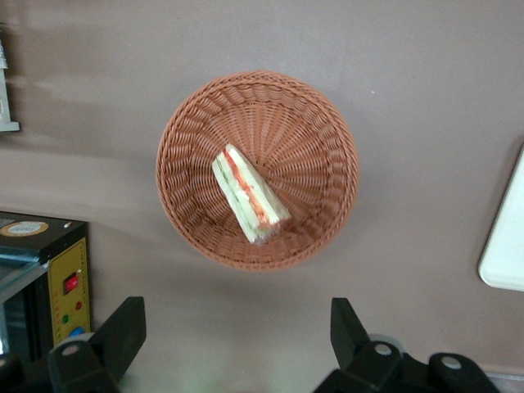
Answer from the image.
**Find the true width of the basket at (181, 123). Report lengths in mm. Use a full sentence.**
From the image, the width of the basket at (181, 123) is estimated at 289 millimeters.

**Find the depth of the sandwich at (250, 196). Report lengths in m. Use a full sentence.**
From the viewpoint of this photo, the sandwich at (250, 196) is 0.422 meters away.

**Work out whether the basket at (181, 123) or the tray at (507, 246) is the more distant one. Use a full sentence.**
In this photo, of the basket at (181, 123) and the tray at (507, 246), the more distant one is the tray.

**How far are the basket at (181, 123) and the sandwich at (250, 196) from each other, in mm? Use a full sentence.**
Between the basket at (181, 123) and the sandwich at (250, 196), the distance is 144 millimeters.

